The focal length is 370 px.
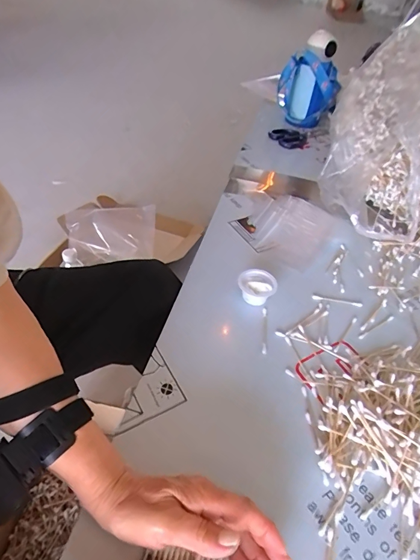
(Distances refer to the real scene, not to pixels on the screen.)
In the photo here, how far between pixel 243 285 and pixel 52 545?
22.30 inches

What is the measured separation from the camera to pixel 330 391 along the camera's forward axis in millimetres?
435

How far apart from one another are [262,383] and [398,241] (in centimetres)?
35.9

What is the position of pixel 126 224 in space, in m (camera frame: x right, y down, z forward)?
(-0.263, -0.174, 1.156)

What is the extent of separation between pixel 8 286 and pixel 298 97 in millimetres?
899

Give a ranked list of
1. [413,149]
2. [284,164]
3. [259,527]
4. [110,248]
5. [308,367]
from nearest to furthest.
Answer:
[259,527]
[308,367]
[413,149]
[284,164]
[110,248]

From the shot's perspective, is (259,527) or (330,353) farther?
(330,353)

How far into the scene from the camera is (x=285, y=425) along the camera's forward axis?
0.407m

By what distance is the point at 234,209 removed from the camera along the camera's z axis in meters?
0.691

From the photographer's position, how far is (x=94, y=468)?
289 mm

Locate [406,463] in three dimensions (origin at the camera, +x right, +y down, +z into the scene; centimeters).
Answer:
(19.8, 18.5, 37.0)

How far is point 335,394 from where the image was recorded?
43.3cm

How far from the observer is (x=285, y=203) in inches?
26.54

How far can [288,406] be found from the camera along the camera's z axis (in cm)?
42.2

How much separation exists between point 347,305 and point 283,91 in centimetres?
70.8

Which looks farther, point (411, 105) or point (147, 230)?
point (147, 230)

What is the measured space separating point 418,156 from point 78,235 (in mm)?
926

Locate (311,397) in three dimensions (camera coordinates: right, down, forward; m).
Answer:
(0.118, 0.136, 0.427)

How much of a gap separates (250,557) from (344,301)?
1.144 feet

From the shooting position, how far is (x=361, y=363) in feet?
1.532

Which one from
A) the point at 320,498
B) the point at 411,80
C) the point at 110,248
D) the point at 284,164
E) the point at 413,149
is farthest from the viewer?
the point at 110,248

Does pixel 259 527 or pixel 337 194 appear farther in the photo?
pixel 337 194

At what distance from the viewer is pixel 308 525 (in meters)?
0.340
